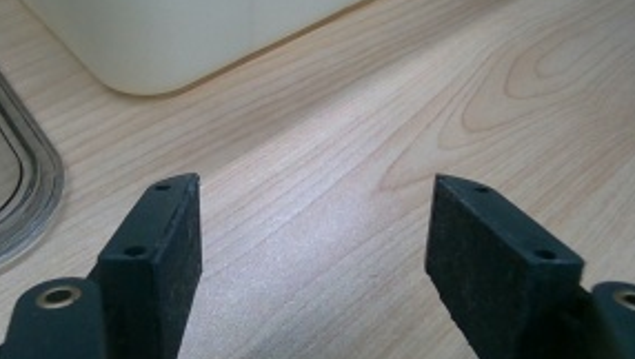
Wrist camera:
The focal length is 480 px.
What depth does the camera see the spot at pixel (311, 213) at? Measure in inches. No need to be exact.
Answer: 6 inches
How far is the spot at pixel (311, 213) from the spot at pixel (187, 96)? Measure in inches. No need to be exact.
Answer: 3 inches
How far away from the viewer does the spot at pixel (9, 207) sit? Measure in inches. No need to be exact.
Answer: 5 inches
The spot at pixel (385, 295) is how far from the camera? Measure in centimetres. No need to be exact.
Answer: 14 centimetres
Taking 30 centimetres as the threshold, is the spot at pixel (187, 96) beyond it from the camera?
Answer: No
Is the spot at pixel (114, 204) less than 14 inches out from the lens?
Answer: Yes
